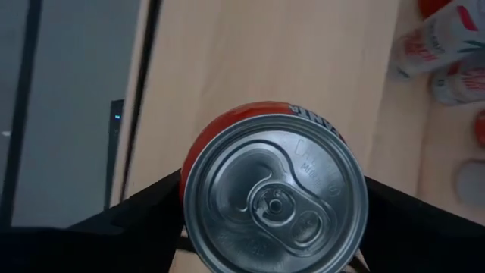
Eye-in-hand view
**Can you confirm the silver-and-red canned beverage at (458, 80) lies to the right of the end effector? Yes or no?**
yes

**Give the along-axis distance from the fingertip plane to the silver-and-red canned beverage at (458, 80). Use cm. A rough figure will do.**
20 centimetres

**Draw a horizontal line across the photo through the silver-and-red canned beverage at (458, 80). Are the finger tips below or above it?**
below

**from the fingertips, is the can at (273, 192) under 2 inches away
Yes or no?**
yes

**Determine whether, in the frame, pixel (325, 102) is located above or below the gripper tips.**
above

